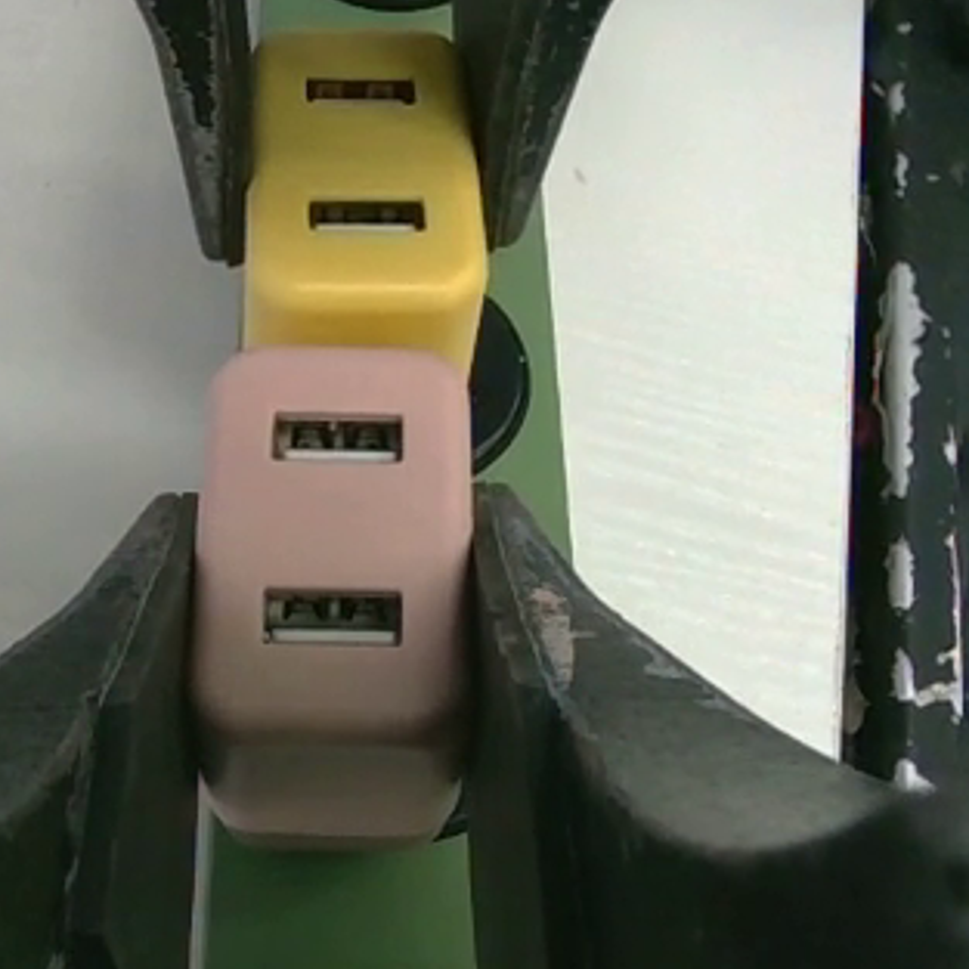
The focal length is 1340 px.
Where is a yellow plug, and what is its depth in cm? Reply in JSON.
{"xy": [366, 243], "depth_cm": 14.1}
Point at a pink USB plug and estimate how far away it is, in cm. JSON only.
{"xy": [329, 660], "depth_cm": 11.5}
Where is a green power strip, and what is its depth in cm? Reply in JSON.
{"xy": [338, 930], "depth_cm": 14.9}
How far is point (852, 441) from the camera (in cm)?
22.6
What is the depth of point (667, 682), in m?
0.091
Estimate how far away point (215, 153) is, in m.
0.140
